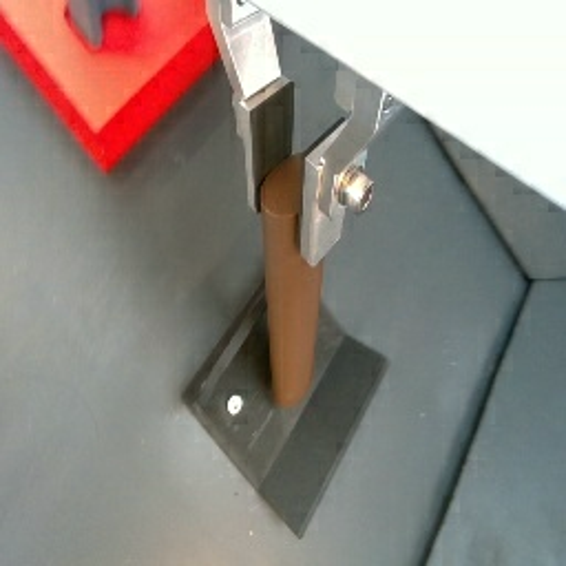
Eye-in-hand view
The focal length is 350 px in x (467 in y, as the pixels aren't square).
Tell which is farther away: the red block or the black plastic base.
black plastic base
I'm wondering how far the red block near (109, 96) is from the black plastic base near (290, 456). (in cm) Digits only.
22.3
